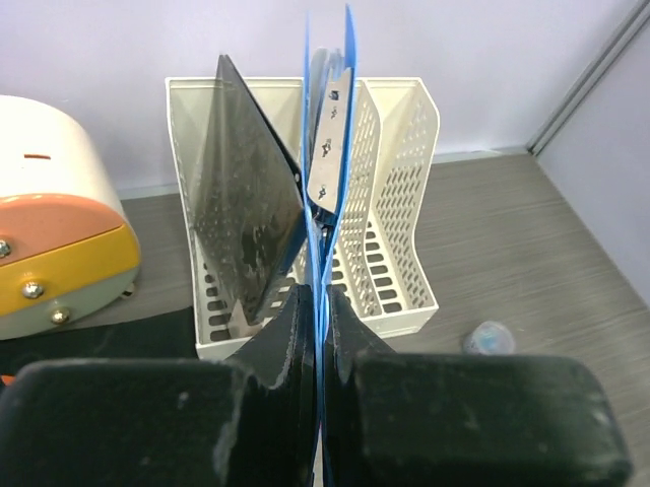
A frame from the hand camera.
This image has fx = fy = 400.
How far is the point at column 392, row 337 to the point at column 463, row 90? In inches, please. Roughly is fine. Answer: ~19 inches.
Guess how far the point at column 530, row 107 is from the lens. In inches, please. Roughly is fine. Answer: ~34 inches.
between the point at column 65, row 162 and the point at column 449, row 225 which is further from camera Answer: The point at column 449, row 225.
